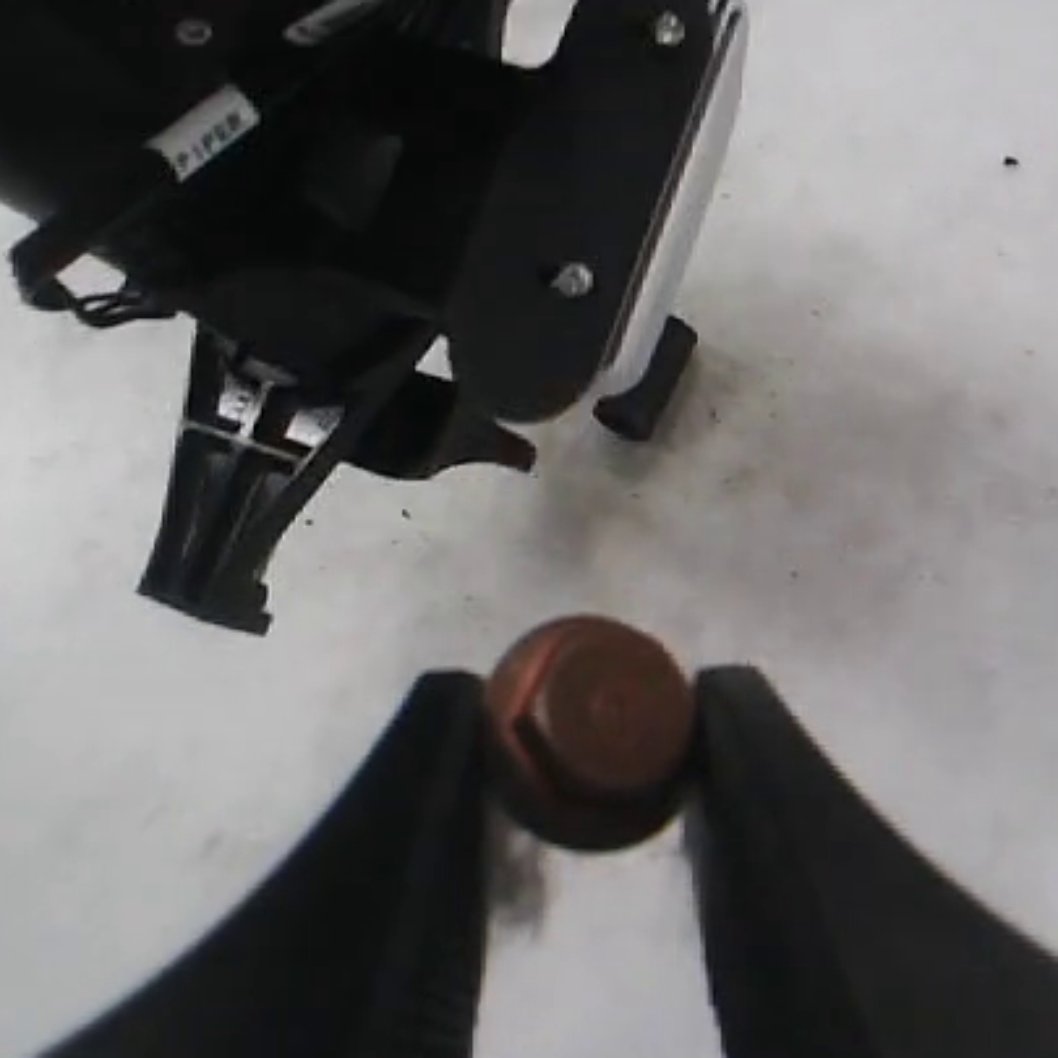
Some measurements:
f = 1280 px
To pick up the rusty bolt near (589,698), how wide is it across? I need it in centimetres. 1.7
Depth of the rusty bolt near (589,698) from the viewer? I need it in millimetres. 107
